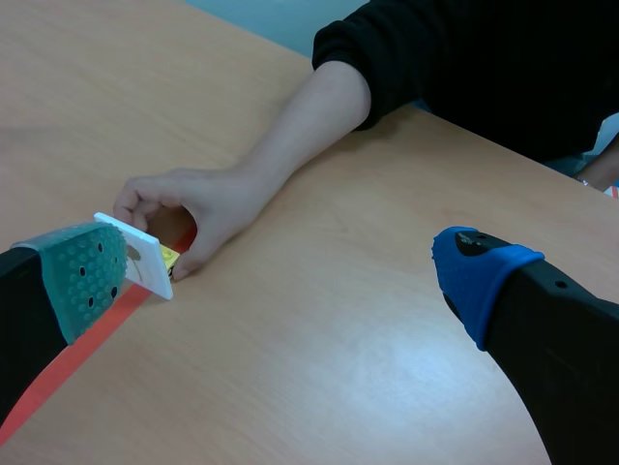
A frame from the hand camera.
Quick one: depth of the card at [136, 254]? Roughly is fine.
roughly 30 cm
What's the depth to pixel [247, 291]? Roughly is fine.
roughly 37 cm
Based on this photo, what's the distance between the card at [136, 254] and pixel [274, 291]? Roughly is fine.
roughly 13 cm
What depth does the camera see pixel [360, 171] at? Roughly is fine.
roughly 49 cm
